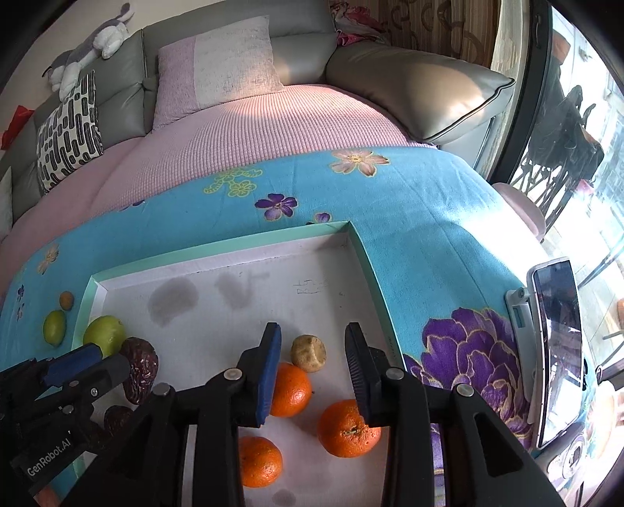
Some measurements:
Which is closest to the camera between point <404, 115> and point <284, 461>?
point <284, 461>
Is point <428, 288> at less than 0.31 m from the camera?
yes
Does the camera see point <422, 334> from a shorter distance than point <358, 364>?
no
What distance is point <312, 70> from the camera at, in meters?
around 0.628 m
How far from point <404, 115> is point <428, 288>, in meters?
around 0.389 m
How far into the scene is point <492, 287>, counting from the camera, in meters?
around 0.181 m
